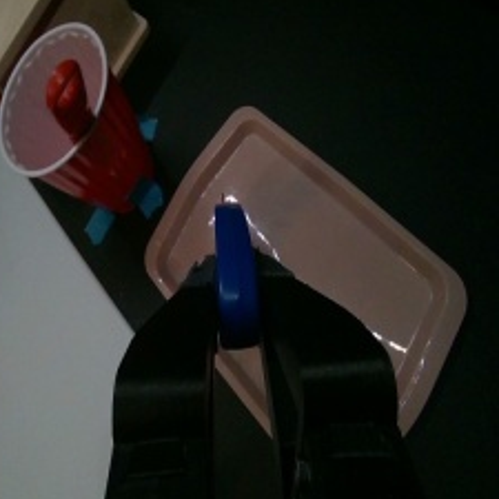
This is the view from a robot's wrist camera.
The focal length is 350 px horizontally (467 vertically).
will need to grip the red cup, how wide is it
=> 100 mm
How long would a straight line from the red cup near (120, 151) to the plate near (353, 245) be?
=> 189 mm
